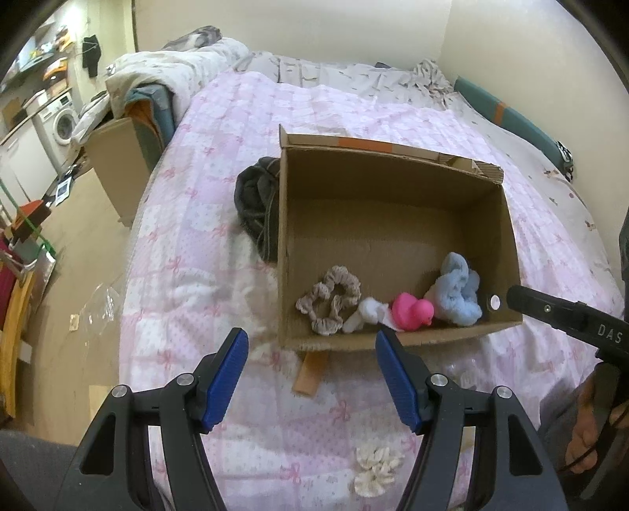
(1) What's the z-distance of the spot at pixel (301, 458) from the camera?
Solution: 18.5 centimeters
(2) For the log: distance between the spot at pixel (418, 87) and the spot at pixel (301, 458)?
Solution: 164.5 centimeters
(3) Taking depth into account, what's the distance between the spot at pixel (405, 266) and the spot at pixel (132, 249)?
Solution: 42.0 centimeters
